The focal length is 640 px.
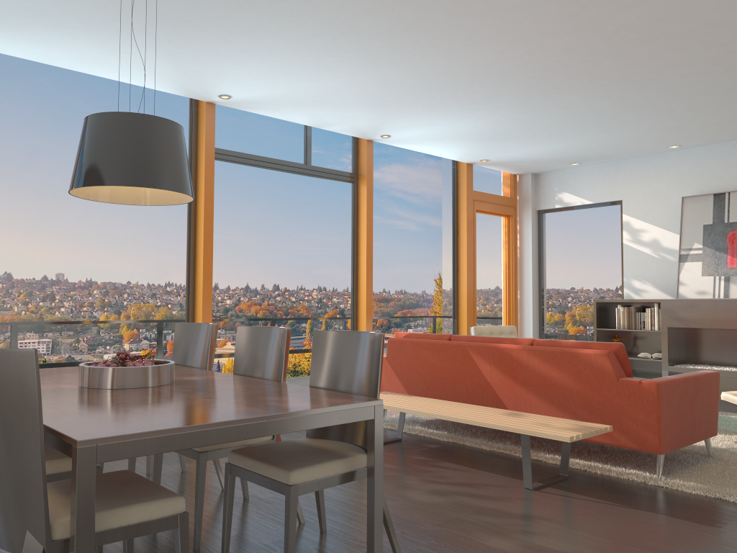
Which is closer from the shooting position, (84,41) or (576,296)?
(84,41)

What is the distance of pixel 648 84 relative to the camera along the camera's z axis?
596 centimetres

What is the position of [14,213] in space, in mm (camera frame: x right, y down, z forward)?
(-3037, -493, 5480)

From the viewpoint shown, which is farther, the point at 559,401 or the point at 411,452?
the point at 411,452

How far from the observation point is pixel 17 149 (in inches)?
217

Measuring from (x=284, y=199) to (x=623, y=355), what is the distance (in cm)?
442

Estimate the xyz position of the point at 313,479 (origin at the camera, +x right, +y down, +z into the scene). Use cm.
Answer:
(-21, 79, 242)

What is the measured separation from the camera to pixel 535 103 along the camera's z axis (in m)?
6.53

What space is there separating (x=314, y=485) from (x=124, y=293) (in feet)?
14.0

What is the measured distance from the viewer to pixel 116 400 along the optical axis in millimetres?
2495

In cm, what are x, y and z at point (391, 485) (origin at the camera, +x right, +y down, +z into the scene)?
(14, 129, 385)

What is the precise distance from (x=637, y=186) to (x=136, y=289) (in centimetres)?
671

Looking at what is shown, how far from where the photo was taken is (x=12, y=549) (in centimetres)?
181

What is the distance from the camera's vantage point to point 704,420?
430cm

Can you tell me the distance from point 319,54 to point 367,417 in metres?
3.66

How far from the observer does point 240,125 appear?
7.01 meters

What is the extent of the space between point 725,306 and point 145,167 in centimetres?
688

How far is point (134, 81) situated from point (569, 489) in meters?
5.03

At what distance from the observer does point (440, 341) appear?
5062 mm

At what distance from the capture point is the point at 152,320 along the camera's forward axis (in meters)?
6.27

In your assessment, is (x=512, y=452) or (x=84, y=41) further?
(x=84, y=41)

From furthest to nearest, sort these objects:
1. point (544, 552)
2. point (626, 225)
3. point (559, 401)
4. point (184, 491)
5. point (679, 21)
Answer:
point (626, 225)
point (679, 21)
point (559, 401)
point (184, 491)
point (544, 552)

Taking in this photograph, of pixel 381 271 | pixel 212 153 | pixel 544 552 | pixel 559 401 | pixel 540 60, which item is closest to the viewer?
pixel 544 552
